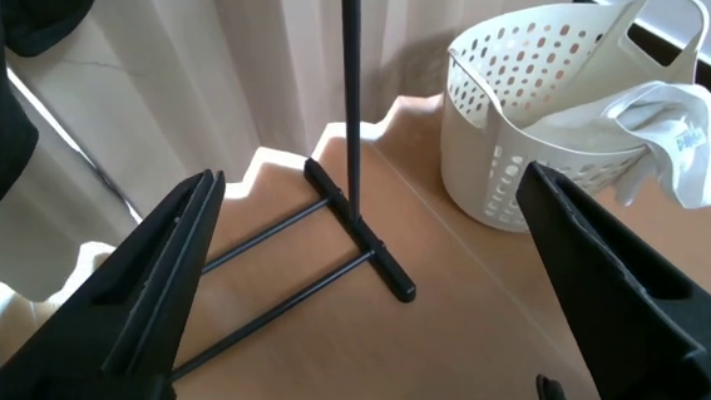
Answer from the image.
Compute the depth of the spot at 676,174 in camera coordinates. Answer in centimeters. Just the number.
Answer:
63.0
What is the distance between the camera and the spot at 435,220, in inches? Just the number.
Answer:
36.8
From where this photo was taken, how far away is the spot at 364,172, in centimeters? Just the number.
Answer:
101.3
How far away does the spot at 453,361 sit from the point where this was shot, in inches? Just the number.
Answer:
30.1
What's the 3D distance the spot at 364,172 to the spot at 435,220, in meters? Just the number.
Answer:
0.210
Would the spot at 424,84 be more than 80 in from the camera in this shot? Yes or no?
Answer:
no
